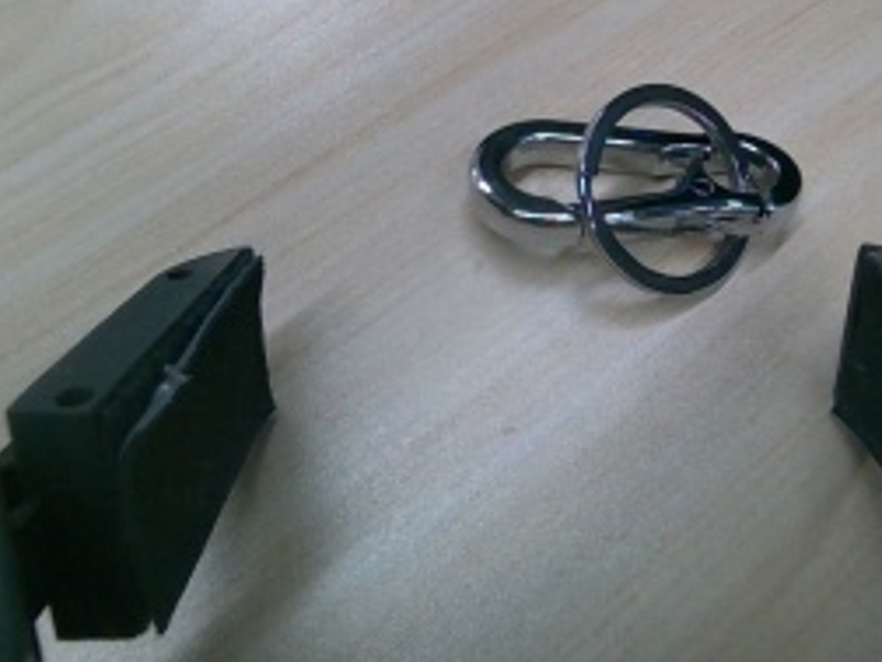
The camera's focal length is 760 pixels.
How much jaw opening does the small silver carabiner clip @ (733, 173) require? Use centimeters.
2.8 centimeters
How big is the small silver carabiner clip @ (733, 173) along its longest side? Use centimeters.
4.2 centimeters
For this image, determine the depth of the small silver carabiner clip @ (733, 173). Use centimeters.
11.2 centimeters
